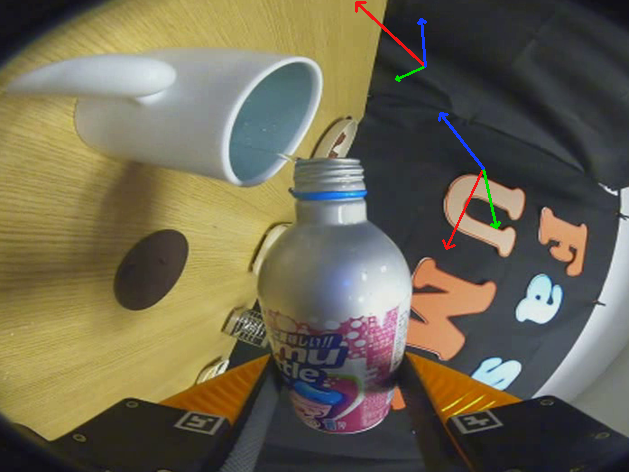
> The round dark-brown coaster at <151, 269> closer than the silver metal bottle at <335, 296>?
no
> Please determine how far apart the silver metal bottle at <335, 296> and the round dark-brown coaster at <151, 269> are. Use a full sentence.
distance from the silver metal bottle at <335, 296> to the round dark-brown coaster at <151, 269> is roughly 25 cm
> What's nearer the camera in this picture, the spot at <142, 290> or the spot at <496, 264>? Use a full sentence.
Between the spot at <142, 290> and the spot at <496, 264>, the lens is nearest to the spot at <142, 290>.
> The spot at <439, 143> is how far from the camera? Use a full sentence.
In this image, the depth of the spot at <439, 143> is roughly 82 cm.
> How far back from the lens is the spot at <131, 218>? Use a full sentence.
From the lens, the spot at <131, 218> is about 22 cm away.
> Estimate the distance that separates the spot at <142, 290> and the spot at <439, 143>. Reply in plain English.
Straight-line distance, the spot at <142, 290> to the spot at <439, 143>: 89 cm.
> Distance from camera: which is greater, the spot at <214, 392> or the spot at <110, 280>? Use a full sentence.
Of the two, the spot at <214, 392> and the spot at <110, 280>, the farther is the spot at <110, 280>.
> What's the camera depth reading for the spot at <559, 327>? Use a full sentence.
The spot at <559, 327> appears at a camera distance of 66 cm.
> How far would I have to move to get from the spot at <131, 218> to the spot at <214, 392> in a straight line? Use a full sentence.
In the real scene, the spot at <131, 218> and the spot at <214, 392> are separated by 19 cm, point to point.
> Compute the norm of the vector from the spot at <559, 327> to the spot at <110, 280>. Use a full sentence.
The spot at <559, 327> and the spot at <110, 280> sit about 114 cm from each other.
